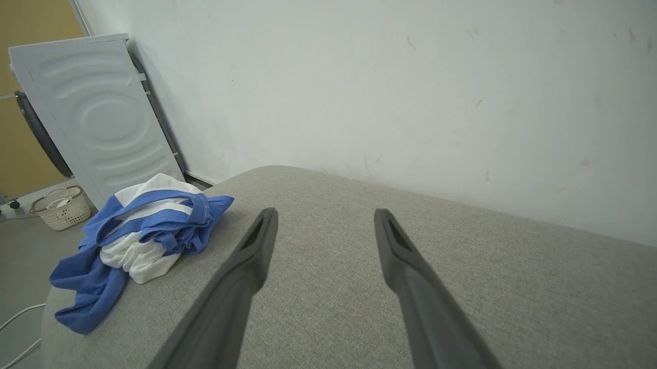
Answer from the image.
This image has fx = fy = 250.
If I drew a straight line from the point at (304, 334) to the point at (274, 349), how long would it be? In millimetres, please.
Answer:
28 mm.
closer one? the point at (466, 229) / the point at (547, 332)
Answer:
The point at (547, 332).
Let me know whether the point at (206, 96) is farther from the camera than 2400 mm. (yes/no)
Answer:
No.
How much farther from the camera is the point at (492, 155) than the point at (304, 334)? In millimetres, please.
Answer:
217 mm.
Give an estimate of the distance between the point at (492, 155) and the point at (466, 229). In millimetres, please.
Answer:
196 mm.
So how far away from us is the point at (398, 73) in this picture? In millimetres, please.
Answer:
482 mm.
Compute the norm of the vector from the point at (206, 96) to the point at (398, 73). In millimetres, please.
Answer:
882 mm.
